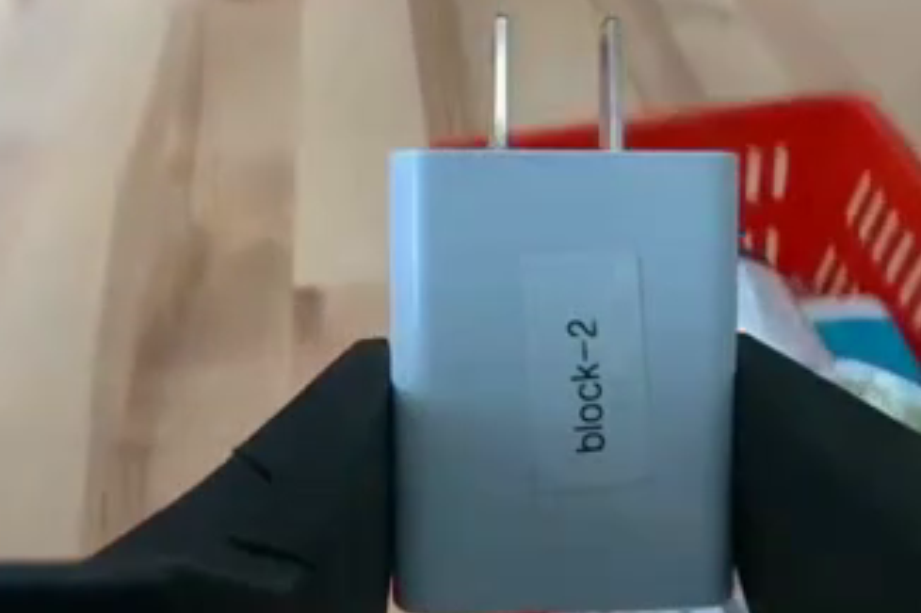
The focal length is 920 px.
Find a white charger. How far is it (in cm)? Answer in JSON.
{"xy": [566, 247], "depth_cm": 8.5}
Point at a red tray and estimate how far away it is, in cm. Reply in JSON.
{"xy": [848, 216], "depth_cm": 21.2}
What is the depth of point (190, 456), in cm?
22.4
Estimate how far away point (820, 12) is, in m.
0.35
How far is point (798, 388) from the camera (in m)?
0.09
